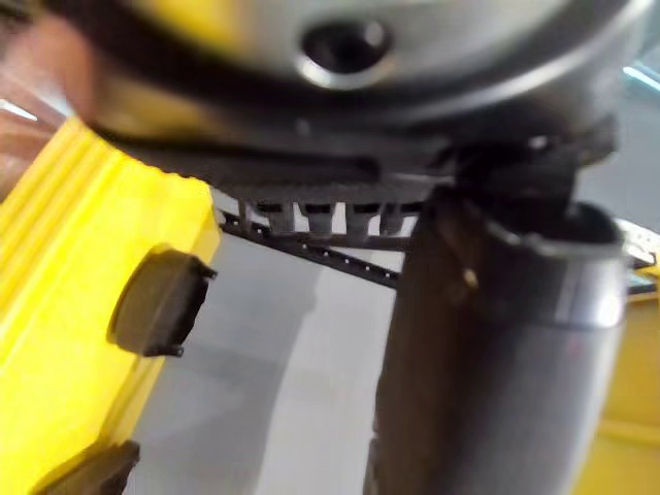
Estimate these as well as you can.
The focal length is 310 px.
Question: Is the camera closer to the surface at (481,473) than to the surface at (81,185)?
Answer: Yes

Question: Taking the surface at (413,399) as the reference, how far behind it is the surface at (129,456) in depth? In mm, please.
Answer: 360 mm

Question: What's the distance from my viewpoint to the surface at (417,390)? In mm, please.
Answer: 55 mm

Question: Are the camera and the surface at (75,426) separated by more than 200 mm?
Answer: Yes

